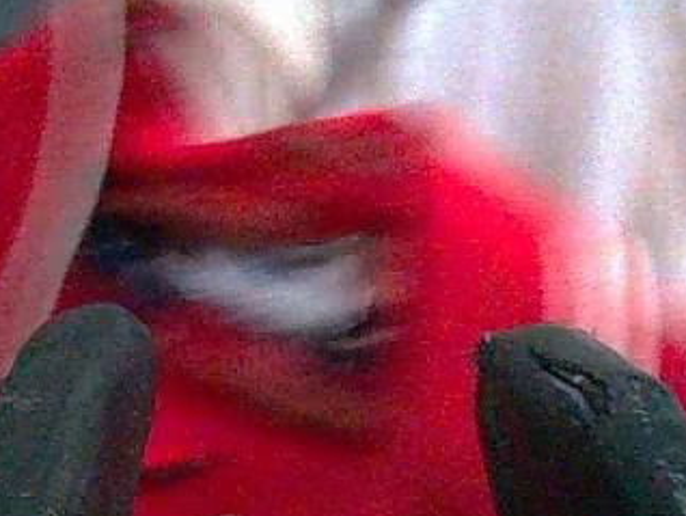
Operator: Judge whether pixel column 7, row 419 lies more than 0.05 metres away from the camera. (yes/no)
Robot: yes
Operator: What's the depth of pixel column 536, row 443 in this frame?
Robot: Estimated at 0.083 metres.
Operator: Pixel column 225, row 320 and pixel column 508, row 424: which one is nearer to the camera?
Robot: That would be pixel column 508, row 424.
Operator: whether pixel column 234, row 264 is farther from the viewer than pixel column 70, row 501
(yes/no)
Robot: yes
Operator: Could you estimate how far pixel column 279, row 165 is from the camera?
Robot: I'd say 0.211 metres.
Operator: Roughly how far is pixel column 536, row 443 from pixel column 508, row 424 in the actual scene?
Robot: It comes to 0.008 metres.
